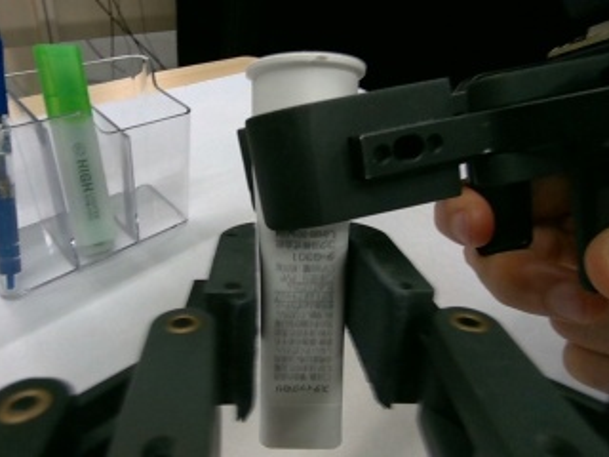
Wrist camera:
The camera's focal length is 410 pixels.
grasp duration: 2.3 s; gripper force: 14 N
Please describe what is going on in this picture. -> Black gripper jaws are around a white tube with small printed text, while a hand works another black gripping tool that also reaches around the tube. To the left, a clear divided holder contains pens on a white surface.
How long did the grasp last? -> The grasp lasted 2.3 seconds.
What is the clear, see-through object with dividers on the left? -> A plastic pen holder
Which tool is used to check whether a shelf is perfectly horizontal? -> A spirit level
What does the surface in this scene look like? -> It is a plain white, flat surface, like a tabletop.
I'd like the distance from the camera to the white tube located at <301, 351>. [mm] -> Approximately 88 millimetres.
